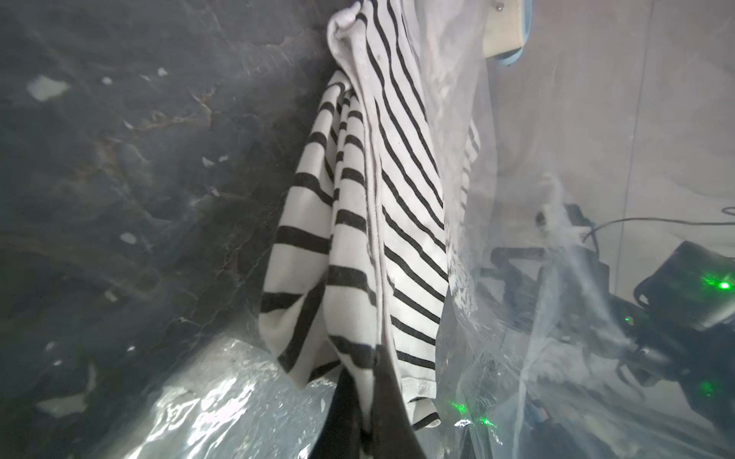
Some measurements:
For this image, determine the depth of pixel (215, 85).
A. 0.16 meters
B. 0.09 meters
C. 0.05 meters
B.
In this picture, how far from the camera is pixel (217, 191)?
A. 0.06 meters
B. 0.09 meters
B.
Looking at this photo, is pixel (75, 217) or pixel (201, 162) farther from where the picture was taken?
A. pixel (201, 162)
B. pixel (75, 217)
A.
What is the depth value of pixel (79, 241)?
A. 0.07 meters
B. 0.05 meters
A.
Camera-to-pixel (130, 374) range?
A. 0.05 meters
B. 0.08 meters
B.
